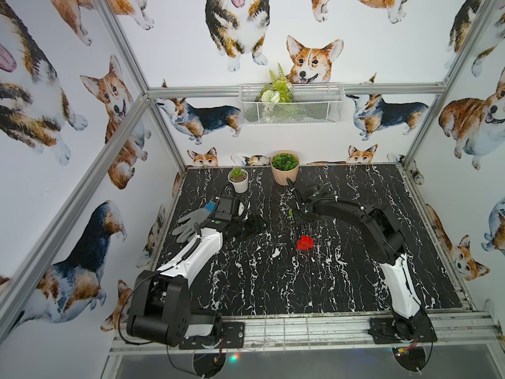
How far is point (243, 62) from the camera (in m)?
0.885
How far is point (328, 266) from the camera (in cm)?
90.0
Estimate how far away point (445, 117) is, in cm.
99.6
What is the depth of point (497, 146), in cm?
75.6
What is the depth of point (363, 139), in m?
1.180
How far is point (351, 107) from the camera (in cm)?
102.2
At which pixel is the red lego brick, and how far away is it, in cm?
(305, 242), 91.2 cm
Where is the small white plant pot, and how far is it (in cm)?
(239, 177), 109.3 cm
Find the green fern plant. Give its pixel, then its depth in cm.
(279, 90), 84.4 cm
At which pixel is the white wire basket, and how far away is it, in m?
(261, 104), 0.860 m
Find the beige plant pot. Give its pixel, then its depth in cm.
(284, 164), 109.2 cm
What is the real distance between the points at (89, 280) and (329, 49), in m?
1.058
